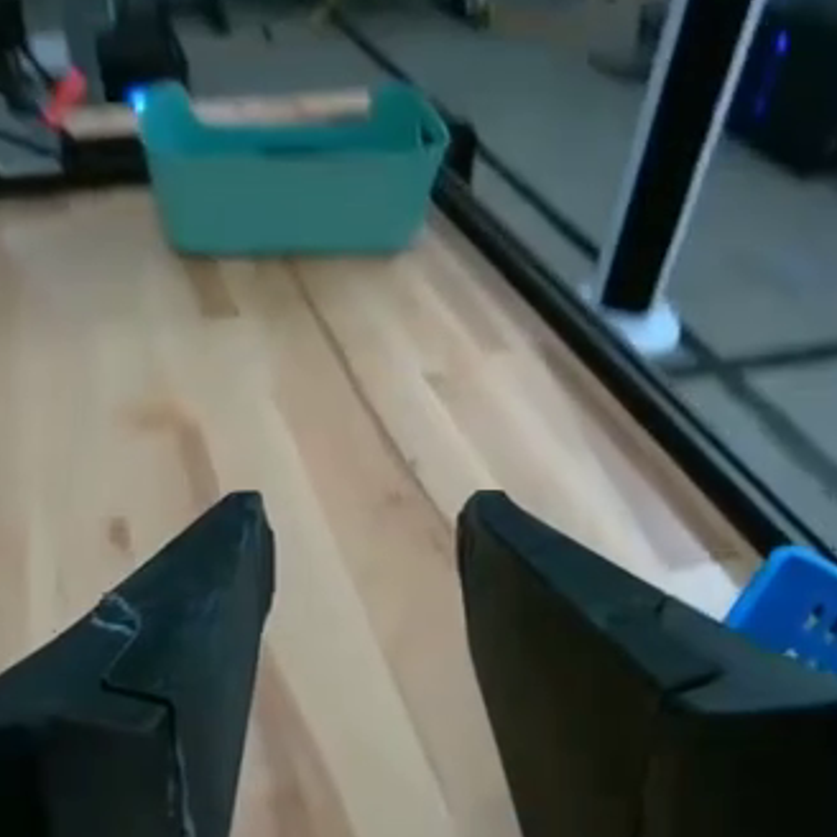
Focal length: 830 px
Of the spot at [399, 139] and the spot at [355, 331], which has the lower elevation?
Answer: The spot at [355, 331].
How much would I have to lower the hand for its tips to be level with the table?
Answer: Approx. 19.7 centimetres.
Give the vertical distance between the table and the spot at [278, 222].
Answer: Approx. 3.0 centimetres.
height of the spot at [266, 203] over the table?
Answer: Approx. 4.5 centimetres.
